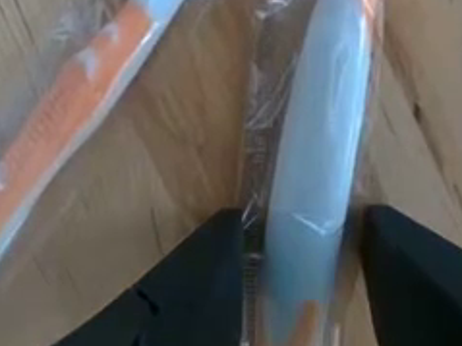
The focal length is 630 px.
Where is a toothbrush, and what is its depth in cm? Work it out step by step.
Location: (325, 115)
Edge pixels: (272, 191), (346, 204)
Size in the image = √((346 - 272)² + (204 - 191)²) = 75 px
True size ≈ 1.2 cm
Distance from the camera = focal length · true size / size in the image = 630 · 1.2 / 75 = 10.1 cm
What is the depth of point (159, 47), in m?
0.101
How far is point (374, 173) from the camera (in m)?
0.104
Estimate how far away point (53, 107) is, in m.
0.103
